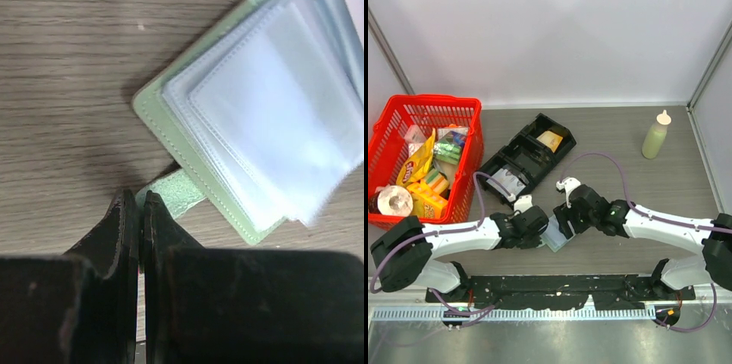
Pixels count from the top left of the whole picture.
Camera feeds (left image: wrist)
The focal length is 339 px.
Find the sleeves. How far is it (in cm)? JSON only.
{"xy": [275, 114], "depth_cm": 14.0}
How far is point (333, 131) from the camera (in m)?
0.150
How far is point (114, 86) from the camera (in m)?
0.129
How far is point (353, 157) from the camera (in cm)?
15.8
